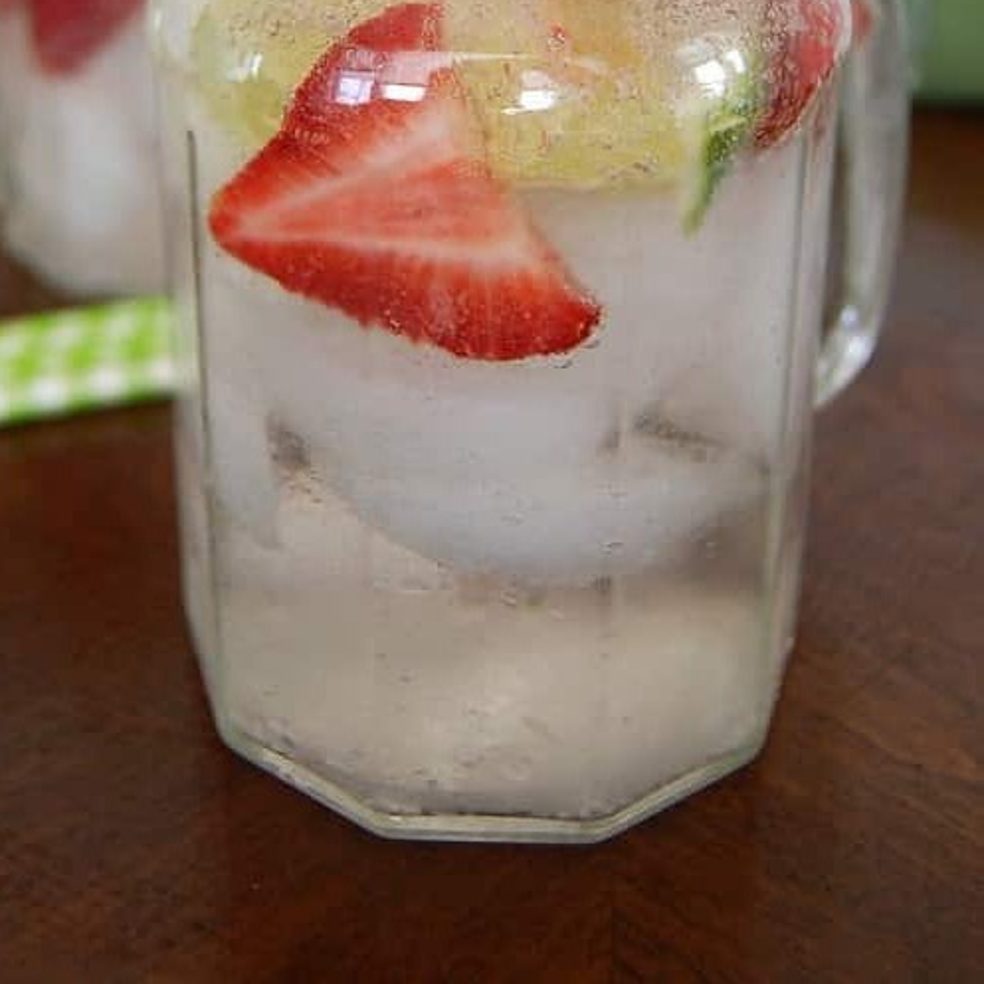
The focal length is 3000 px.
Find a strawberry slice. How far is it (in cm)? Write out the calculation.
Position in the image: (398, 206)
Opposite edges: (295, 92), (545, 353)
Apparent span = √((545 - 295)² + (353 - 92)²) = 361 px
Real span ≈ 3.9 cm
Distance = focal length · real span / apparent span = 3000 · 3.9 / 361 = 32.4 cm
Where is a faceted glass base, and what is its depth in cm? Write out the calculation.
Position in the image: (472, 820)
Opposite edges: (218, 733), (749, 761)
Apparent span = √((749 - 218)² + (761 - 733)²) = 532 px
Real span ≈ 6.0 cm
Distance = focal length · real span / apparent span = 3000 · 6.0 / 532 = 33.8 cm
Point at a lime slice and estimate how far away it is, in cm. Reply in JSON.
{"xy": [501, 48], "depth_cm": 32.1}
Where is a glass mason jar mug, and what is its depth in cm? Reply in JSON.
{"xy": [509, 216], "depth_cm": 32.0}
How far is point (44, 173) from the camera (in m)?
0.484
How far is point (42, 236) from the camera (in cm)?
49.0
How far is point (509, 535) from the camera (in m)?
0.331
